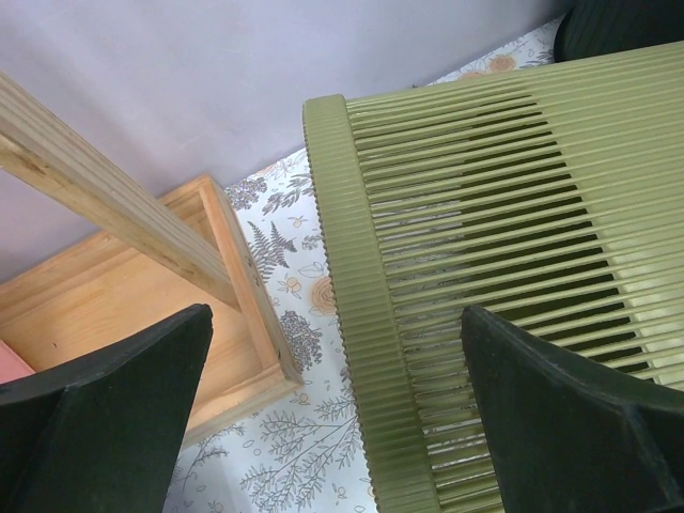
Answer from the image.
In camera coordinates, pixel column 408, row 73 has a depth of 0.466 m.
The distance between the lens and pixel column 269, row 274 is 0.435 m.
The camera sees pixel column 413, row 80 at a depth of 0.479 m.
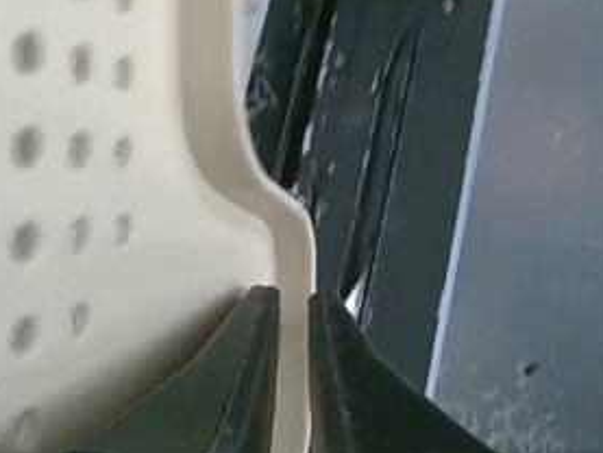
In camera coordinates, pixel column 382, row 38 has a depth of 0.473 m.
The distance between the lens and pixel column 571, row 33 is 0.594 m.
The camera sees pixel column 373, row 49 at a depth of 0.468 m.
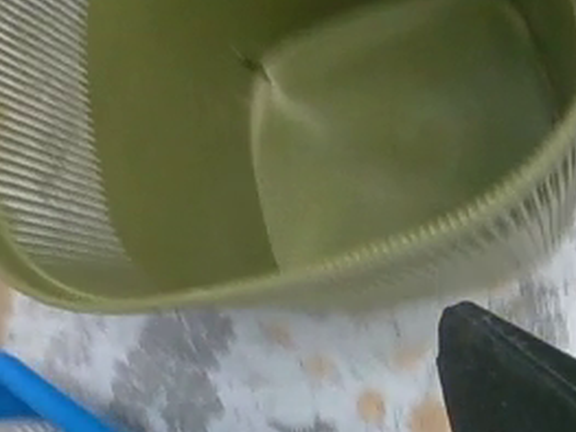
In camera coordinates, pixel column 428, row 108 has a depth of 0.571 m.
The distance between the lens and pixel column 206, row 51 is 0.546 m.
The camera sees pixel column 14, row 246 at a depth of 0.325 m.
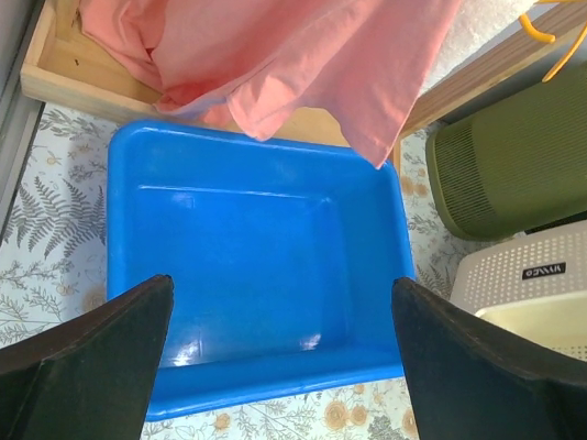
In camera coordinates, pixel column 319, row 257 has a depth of 0.676 m.
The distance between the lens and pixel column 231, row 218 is 0.623 m.
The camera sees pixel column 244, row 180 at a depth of 0.614 m.
